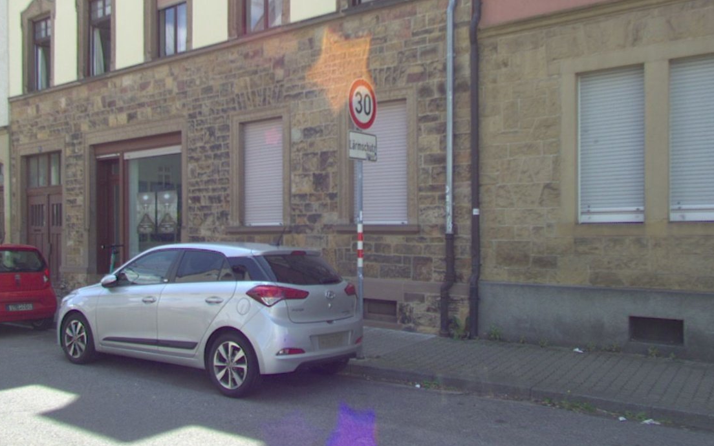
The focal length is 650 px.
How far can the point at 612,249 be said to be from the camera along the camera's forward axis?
817 centimetres

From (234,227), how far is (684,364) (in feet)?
23.0

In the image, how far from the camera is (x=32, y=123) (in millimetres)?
14863

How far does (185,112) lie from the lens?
12.0 m

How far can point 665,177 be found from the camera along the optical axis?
7.89 metres

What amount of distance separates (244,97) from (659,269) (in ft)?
22.5

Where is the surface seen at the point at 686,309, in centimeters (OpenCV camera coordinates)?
(363, 94, 775)

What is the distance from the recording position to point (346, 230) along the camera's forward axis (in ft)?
32.7

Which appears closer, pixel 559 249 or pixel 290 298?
pixel 290 298

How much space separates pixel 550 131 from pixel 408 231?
90.2 inches

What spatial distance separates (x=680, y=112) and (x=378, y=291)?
172 inches

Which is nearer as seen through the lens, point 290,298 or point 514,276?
point 290,298

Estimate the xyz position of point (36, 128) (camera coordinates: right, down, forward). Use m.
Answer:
(-7.71, -2.23, 14.71)

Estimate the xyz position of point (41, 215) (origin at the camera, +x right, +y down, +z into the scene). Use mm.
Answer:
(-7934, -193, 15393)

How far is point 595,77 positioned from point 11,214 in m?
13.5

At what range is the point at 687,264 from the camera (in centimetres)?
778

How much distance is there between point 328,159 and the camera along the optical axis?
1021cm

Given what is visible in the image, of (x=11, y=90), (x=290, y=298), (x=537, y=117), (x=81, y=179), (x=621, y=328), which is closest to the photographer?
(x=290, y=298)

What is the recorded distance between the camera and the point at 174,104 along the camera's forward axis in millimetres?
12163

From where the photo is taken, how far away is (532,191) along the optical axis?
28.4ft

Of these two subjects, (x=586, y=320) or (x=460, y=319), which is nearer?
(x=586, y=320)

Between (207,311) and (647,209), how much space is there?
5355 mm

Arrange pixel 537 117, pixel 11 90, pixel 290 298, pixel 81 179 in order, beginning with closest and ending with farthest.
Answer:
pixel 290 298, pixel 537 117, pixel 81 179, pixel 11 90
